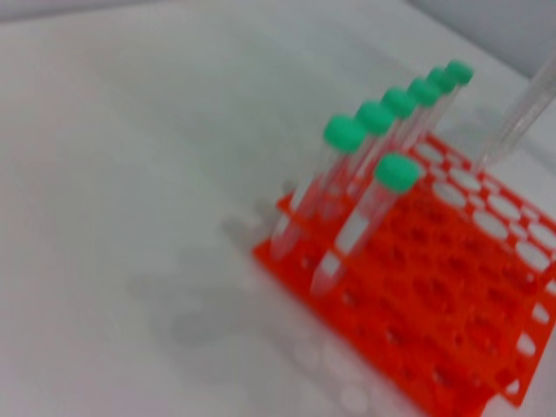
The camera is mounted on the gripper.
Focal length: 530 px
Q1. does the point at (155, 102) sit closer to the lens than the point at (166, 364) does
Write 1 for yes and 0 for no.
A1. 0

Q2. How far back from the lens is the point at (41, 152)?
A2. about 34.2 cm

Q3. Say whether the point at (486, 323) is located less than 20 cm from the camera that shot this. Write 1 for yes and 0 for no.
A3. 0

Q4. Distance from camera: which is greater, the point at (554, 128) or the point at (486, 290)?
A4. the point at (554, 128)

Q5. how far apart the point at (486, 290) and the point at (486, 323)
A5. about 3.9 cm

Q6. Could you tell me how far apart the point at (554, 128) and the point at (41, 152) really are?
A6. about 66.2 cm

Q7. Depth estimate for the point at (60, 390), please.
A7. about 24.1 cm

